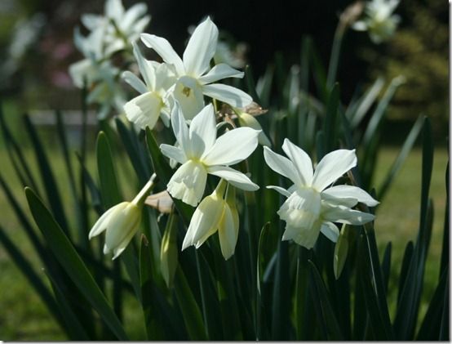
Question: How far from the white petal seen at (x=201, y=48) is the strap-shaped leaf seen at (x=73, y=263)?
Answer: 0.134m.

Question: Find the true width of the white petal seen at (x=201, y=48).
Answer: 0.015m.

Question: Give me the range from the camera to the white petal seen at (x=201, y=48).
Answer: 0.547m.

